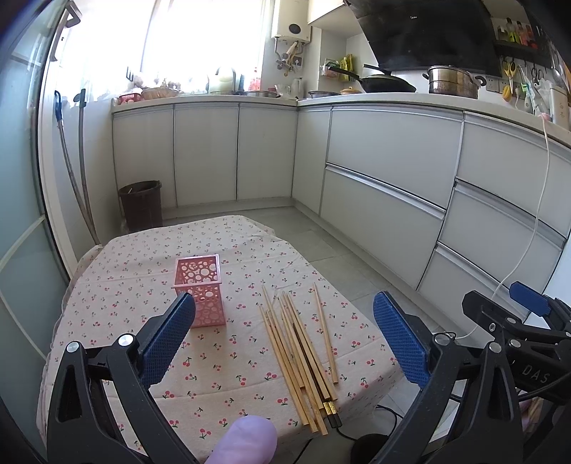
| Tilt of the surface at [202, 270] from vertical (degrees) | 8° |
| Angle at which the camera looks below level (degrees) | 27° |
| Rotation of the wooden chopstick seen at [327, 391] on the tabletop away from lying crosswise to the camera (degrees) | 75° |
